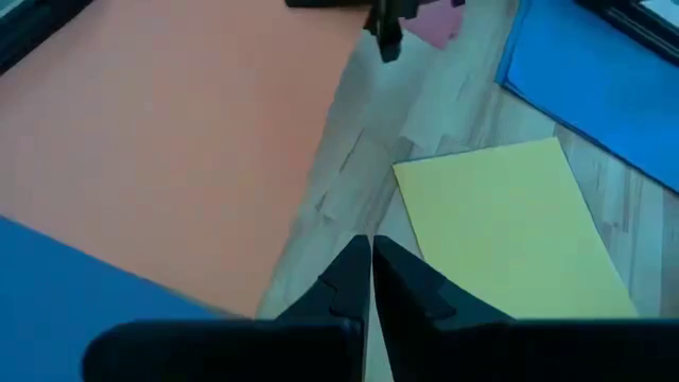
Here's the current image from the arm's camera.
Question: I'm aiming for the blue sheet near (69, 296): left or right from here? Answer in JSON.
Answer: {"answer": "left"}

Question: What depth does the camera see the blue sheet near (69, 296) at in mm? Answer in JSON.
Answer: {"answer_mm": 239}

